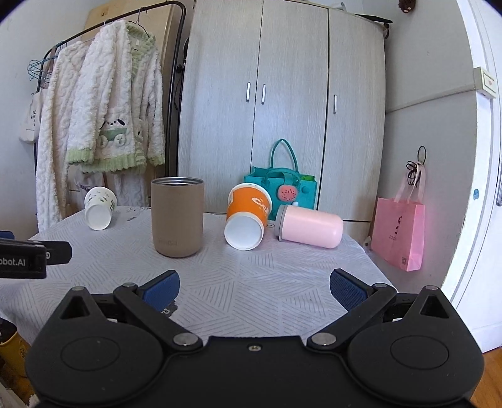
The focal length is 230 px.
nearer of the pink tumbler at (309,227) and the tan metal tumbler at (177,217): The tan metal tumbler.
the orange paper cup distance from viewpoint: 13.6 inches.
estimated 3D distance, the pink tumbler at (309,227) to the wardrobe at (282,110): 32.5 inches.
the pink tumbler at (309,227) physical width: 2.4 inches.
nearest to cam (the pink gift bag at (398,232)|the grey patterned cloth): The grey patterned cloth.
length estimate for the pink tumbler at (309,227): 4.6 inches.
